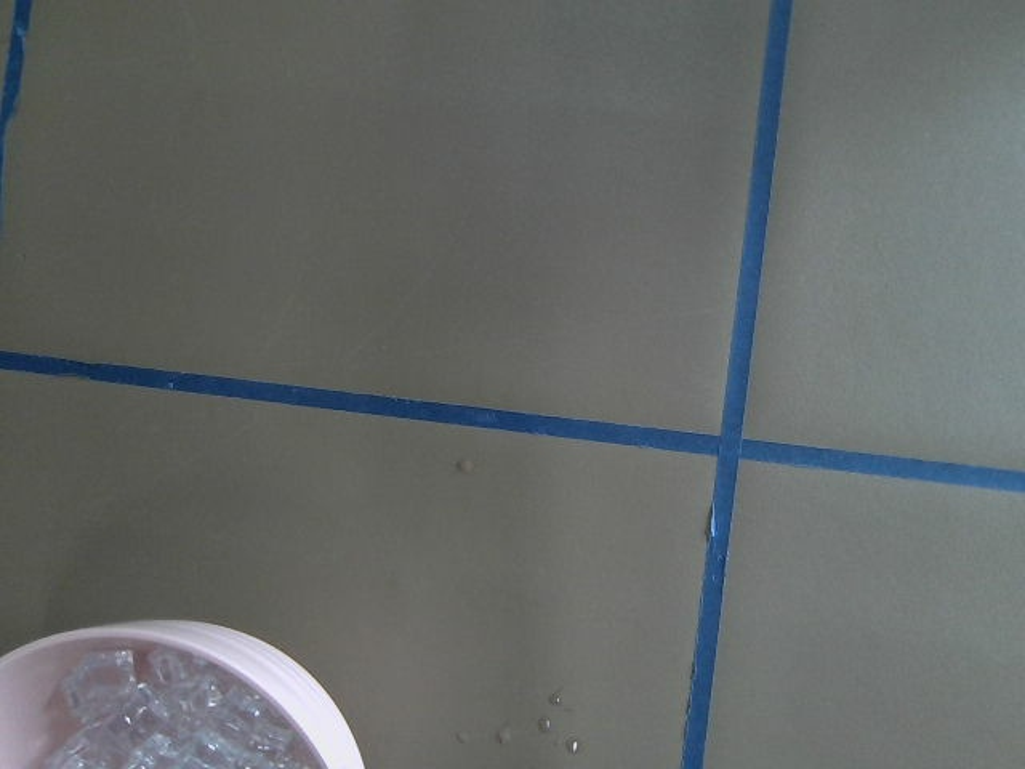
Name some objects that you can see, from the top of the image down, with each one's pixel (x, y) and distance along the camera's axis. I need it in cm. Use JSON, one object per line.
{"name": "clear ice cube", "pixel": [168, 667], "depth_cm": 34.5}
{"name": "clear ice cube", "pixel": [100, 686], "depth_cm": 34.8}
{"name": "clear ice cube", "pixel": [200, 697], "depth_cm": 34.3}
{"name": "clear ice cube", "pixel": [247, 702], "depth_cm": 34.3}
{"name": "clear ice cube", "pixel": [148, 710], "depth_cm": 34.3}
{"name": "pink bowl", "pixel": [34, 721], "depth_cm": 34.9}
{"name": "clear ice cube", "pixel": [268, 736], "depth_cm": 34.1}

